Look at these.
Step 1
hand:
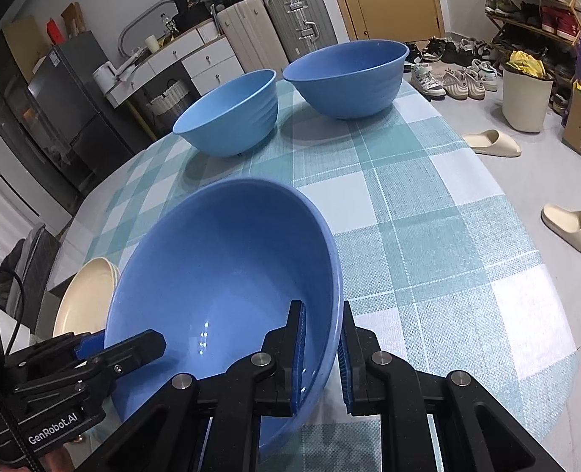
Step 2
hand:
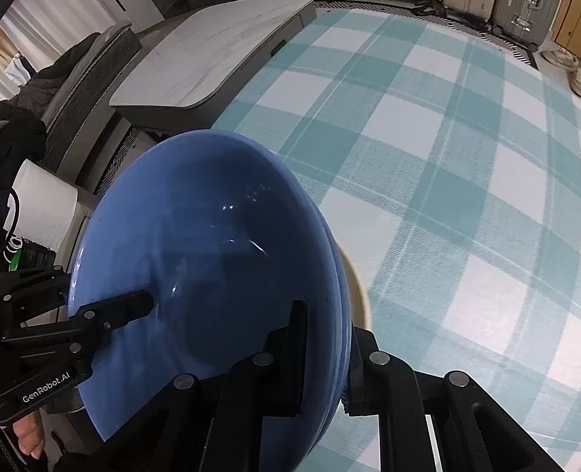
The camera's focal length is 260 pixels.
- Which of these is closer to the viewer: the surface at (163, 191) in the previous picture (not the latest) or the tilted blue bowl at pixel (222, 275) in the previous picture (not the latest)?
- The tilted blue bowl at pixel (222, 275) in the previous picture (not the latest).
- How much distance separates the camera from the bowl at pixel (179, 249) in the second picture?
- 6.4 in.
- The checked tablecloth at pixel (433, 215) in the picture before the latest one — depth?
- 7.7 in.
